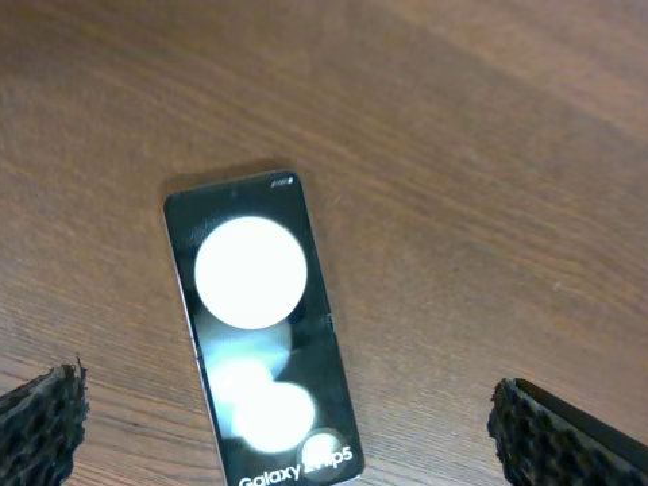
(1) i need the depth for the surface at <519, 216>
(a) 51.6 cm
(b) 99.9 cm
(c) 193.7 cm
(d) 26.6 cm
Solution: (d) 26.6 cm
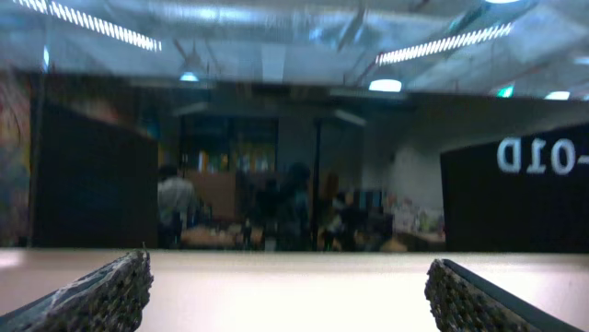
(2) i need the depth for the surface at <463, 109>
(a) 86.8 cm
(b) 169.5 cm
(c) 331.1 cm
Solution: (a) 86.8 cm
